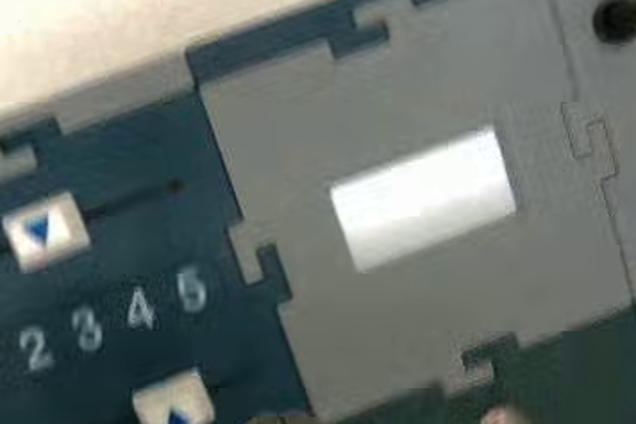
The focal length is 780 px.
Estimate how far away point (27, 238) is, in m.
0.190
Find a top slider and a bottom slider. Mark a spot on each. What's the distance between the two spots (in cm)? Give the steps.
Top slider: at (47, 231), depth: about 19.0 cm
Bottom slider: at (174, 407), depth: about 20.1 cm
Difference across the image: about 5.4 cm
Depth difference = 20.1 - 19.0 = 1.1 cm
Distance = sqrt(difference across the image^2 + depth difference^2) = sqrt(5.4^2 + 1.1^2) = 5.5 cm
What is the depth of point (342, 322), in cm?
21.6
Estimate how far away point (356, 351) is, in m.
0.218
